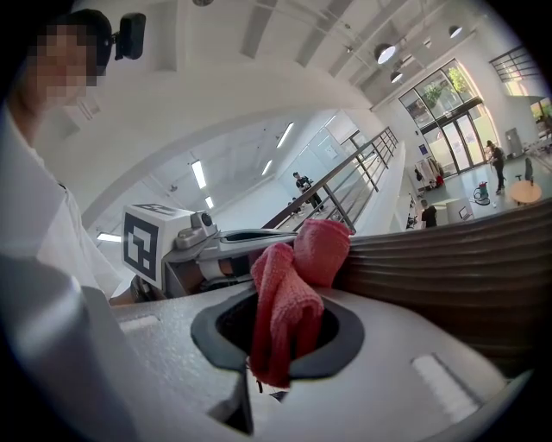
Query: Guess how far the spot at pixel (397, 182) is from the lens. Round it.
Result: 234 cm
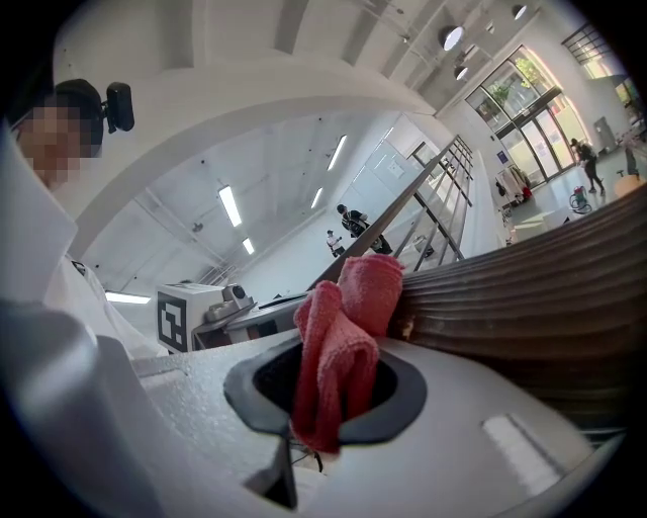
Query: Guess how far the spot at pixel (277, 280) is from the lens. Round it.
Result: 520 cm
